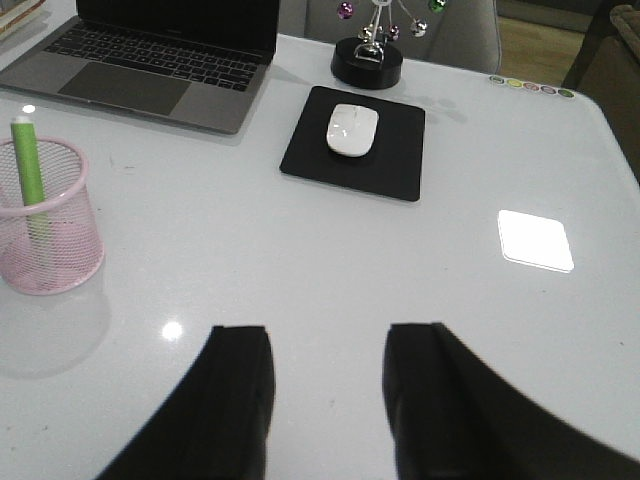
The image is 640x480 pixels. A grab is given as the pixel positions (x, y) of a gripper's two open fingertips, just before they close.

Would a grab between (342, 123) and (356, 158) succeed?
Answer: No

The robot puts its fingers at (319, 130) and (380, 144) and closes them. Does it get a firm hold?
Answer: Yes

